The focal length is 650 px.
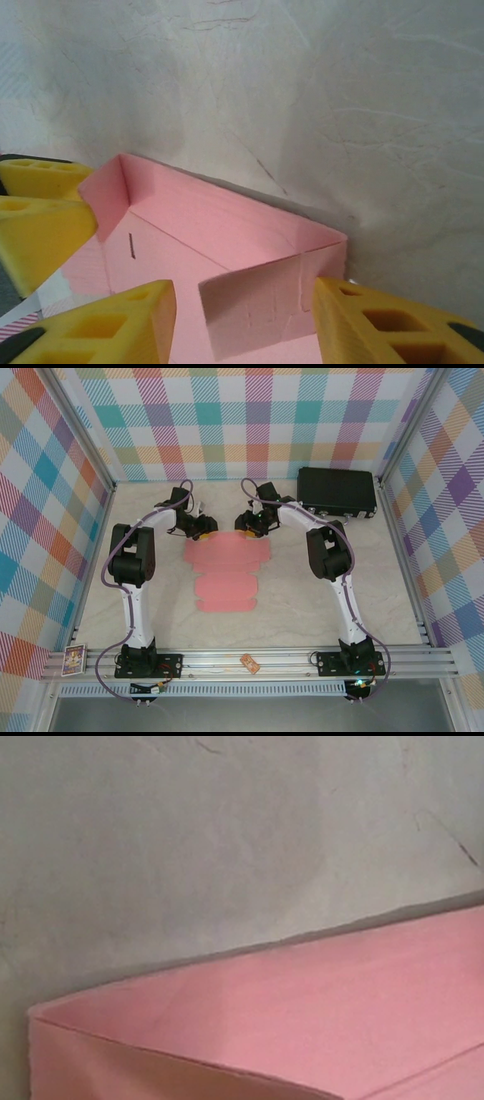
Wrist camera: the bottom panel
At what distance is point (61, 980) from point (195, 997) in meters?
0.023

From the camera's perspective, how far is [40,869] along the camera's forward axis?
0.304 feet

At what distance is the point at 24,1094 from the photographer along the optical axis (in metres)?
0.099

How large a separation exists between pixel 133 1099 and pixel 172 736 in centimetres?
5.4

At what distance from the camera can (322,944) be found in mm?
128

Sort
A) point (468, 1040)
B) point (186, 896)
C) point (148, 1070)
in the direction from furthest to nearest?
point (468, 1040)
point (186, 896)
point (148, 1070)

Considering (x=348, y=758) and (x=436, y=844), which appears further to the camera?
(x=436, y=844)

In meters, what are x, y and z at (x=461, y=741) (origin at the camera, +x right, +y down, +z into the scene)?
(0.049, -0.039, 0.144)

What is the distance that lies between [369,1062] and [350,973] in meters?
0.024

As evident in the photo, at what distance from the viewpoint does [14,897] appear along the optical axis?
91mm

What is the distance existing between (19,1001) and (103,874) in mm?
22

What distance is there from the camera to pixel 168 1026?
10.8 cm

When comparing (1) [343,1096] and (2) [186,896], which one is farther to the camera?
(1) [343,1096]

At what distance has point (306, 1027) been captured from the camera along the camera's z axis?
129 mm

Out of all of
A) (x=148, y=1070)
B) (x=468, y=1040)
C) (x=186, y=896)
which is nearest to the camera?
(x=148, y=1070)

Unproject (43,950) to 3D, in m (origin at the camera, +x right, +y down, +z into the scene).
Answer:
(-0.029, 0.005, 0.095)

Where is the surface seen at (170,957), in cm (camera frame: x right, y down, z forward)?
(-1.2, 0.7, 10.9)

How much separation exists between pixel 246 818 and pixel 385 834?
37 millimetres

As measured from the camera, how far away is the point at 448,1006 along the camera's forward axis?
15.6 cm

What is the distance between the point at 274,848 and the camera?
118 millimetres

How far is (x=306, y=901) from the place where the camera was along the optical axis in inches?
4.94

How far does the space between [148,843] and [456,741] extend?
7.9 cm
